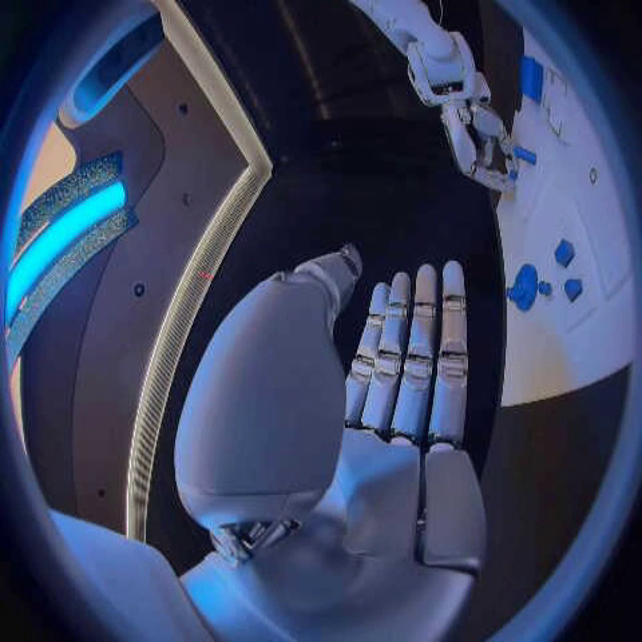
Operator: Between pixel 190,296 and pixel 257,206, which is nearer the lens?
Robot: Pixel 190,296
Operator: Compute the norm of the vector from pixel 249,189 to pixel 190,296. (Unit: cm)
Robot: About 90.6 centimetres
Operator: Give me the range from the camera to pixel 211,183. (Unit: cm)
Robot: About 119.7 centimetres
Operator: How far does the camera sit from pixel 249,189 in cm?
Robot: About 141.0 centimetres
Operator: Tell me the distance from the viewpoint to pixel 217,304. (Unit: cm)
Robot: About 114.6 centimetres
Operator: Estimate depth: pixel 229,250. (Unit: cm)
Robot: About 131.1 centimetres
